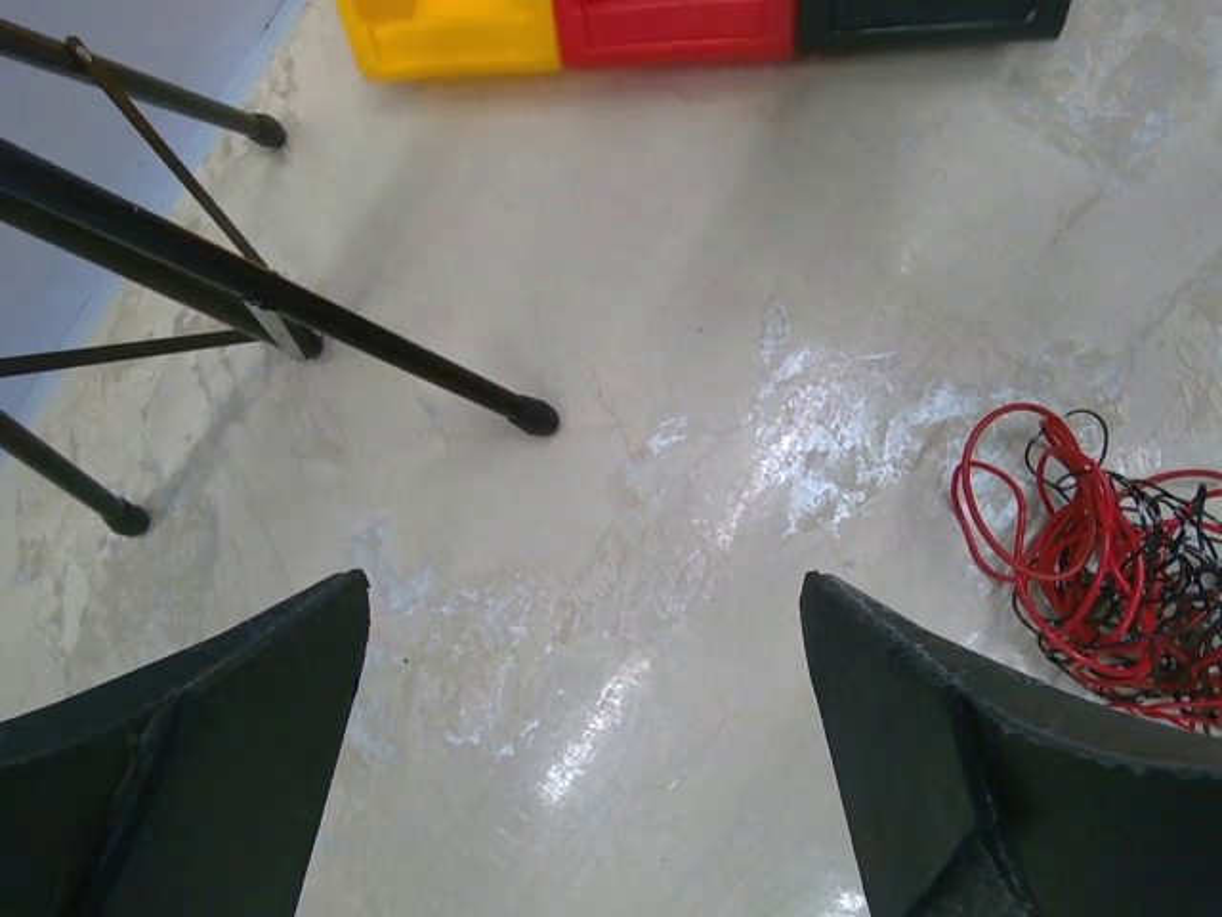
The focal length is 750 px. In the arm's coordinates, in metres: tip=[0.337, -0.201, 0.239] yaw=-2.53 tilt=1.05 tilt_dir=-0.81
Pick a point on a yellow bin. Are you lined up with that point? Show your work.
Yellow bin: at (405, 39)
Going straight down, the gripper lands at: (715, 601)
Offset right in the image ≈ -0.159 m
Offset up in the image ≈ 0.307 m
Image right, in the arm's axes = (cos(yaw), sin(yaw)) = (cos(-2.53), sin(-2.53)) = (-0.819, -0.574)
Image up, in the arm's axes = (-sin(yaw), cos(yaw)) = (0.574, -0.819)
Move = offset right * image right + offset up * image up = -0.159 * (-0.819, -0.574) + 0.307 * (0.574, -0.819) = (0.306, -0.160) m
Target = tip + move = (0.337, -0.201) + (0.306, -0.160) = (0.643, -0.361) m
Distance to move = sqrt(0.306^2 + (-0.160)^2) = 0.345 m
Lined up (within 0.02 m)? 0.345 >= 0.02, so no
